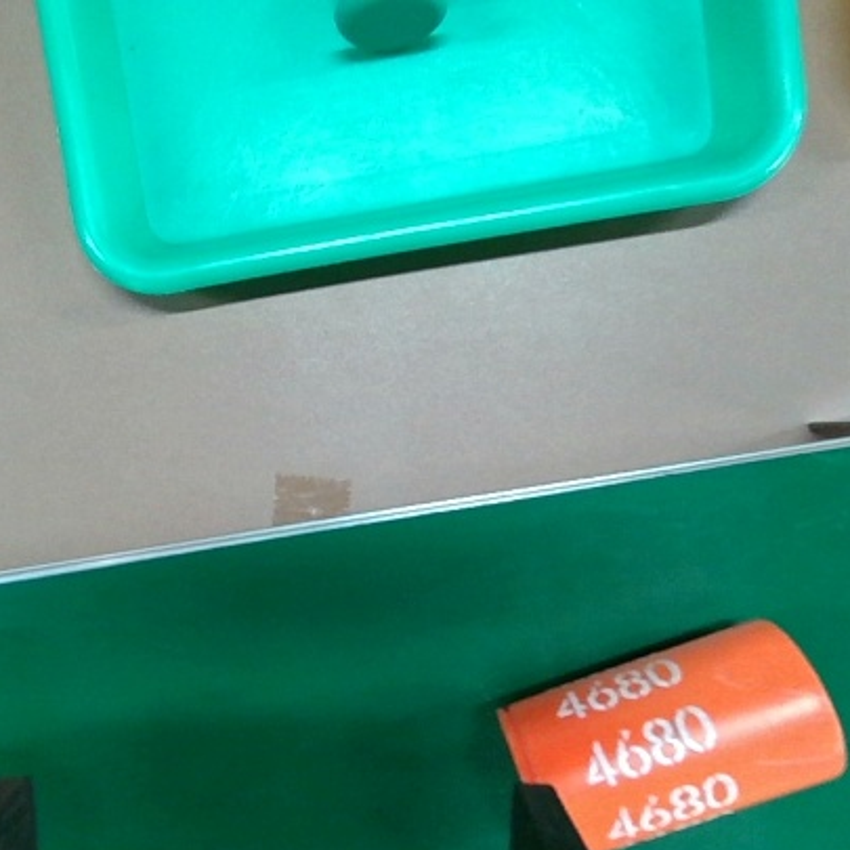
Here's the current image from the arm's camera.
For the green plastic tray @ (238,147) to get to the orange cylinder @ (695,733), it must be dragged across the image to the right.
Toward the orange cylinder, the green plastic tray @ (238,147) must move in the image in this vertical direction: down.
